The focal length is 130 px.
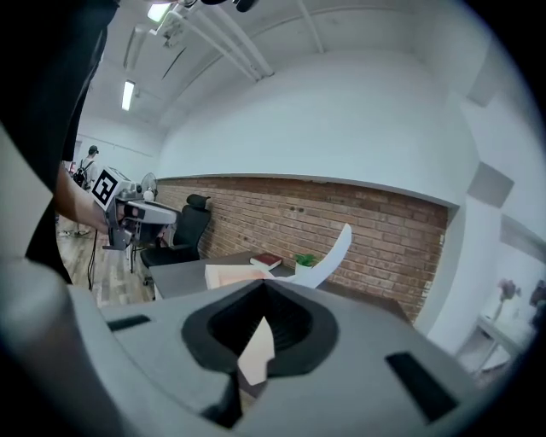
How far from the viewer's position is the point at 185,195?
6.475ft

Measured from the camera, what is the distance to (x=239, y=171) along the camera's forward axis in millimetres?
1144

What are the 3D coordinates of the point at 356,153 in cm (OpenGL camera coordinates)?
(56.3, 40.4, -65.5)

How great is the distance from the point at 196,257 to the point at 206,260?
2.272 ft

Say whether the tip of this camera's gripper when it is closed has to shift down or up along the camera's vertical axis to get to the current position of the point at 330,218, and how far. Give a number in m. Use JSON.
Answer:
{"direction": "up", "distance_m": 0.051}

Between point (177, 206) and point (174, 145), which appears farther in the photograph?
point (174, 145)

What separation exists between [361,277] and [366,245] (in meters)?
0.219

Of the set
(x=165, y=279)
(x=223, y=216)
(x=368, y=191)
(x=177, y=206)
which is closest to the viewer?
(x=165, y=279)

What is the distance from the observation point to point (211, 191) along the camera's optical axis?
1.575m

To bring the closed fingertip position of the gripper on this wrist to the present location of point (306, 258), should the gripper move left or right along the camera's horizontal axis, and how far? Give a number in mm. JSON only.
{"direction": "right", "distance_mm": 274}

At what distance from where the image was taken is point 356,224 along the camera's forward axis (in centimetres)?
74.6

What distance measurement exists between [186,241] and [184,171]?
1219 mm

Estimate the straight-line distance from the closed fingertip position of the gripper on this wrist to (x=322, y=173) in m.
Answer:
0.825

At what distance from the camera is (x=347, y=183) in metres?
0.720

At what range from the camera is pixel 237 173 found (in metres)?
1.160

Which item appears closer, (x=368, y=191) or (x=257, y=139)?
(x=368, y=191)

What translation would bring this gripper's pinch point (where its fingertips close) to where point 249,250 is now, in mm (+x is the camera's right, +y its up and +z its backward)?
(-146, -251, -1060)

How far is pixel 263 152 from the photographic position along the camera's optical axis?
102.0 cm

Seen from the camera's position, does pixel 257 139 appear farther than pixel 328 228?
Yes

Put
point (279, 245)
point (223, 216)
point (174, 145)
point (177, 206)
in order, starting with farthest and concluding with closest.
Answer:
1. point (174, 145)
2. point (177, 206)
3. point (223, 216)
4. point (279, 245)

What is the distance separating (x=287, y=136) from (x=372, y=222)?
88.5cm

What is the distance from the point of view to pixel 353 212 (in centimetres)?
76.0

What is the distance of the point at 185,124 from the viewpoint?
221.2cm

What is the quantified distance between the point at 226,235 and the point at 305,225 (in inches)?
33.31

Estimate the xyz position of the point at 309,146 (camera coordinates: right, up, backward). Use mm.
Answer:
(307, 508, -817)

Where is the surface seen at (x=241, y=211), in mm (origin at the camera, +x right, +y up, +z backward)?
(-251, 66, -1269)

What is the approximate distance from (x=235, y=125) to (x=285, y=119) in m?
0.628
